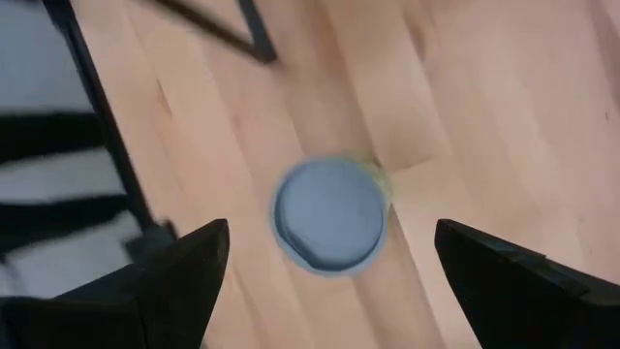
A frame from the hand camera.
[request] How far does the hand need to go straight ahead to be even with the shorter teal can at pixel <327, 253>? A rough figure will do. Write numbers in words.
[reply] two inches
